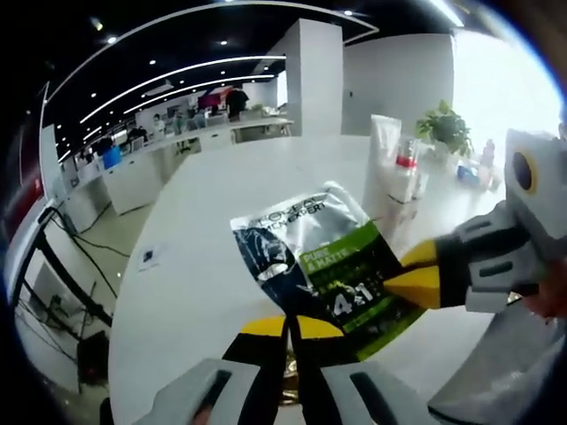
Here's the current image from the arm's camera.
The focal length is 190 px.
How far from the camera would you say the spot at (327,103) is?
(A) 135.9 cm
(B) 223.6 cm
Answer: B
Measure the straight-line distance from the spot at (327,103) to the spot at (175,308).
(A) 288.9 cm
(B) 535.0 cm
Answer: A
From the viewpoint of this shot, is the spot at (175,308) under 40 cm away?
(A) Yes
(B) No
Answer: A
